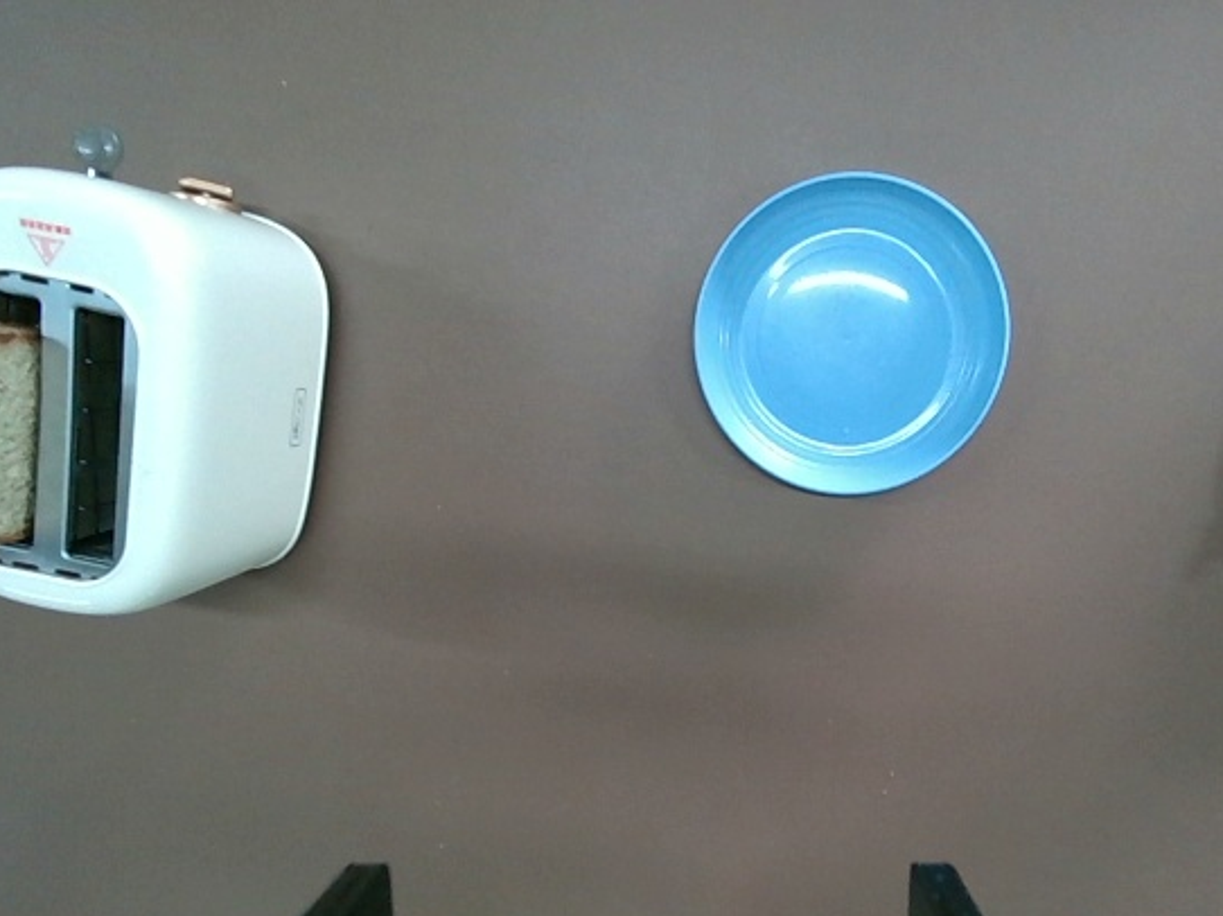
Input: Could you tell me whether the blue plate at pixel [854, 328] would fit into a gap 50cm wide?
Output: Yes
Input: What's the distance from my viewpoint to the slice at pixel [7, 348]? Answer in a sentence.
Output: It's about 42.0cm away.
